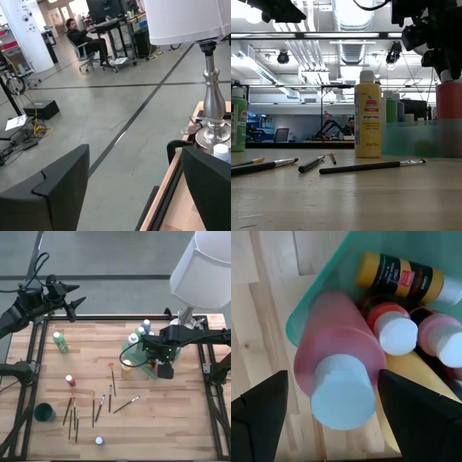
If I'm looking through this camera, how far away is the pink bottle at x=335, y=368, in m?
Answer:
About 0.086 m from the camera.
L/R offset to the pink bottle at x=335, y=368 from the tips, in m?
Answer:
About 0.003 m left.
What's the vertical misalignment between the gripper heading and the pink bottle at x=335, y=368, seen in the wrist cam, in m?
Answer:
0.016 m up relative to the gripper axis.
